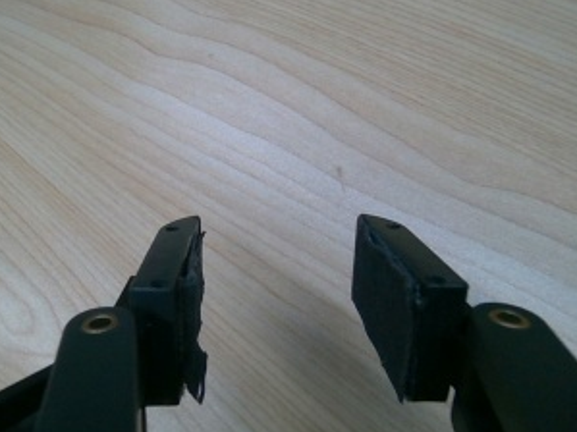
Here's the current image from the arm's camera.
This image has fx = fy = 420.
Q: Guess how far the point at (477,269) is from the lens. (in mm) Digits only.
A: 138
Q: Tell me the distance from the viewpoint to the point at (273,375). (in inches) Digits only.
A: 5.0
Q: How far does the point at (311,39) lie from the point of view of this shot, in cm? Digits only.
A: 17.7
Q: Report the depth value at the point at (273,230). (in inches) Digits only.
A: 5.7
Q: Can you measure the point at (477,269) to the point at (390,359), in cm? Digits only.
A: 6.8
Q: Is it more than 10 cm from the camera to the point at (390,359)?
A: no
